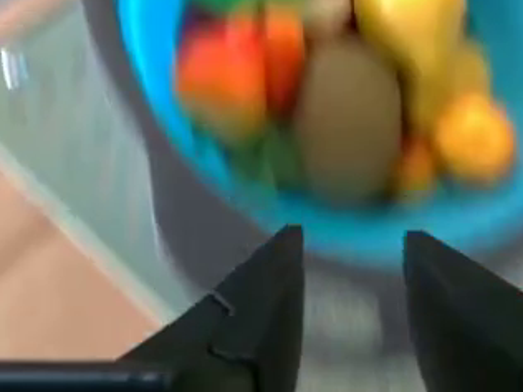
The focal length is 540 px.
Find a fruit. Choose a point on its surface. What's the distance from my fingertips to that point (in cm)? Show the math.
Where the fingertips would meet: at (354, 262), depth ≈ 11.0 cm
Fruit: at (472, 129), depth ≈ 19.6 cm
Ahead = object depth - fingertip depth = 19.6 - 11.0 = 8.6 cm
Right of the fingertips ≈ 5.1 cm
Down from the fingertips ≈ -3.3 cm
Straight-line distance = √(ahead² + right² + down²) = √(8.6² + 5.1² + (-3.3)²) = 10.5 cm
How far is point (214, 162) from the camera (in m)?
0.17
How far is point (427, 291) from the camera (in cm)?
9.0
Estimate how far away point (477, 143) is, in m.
0.20
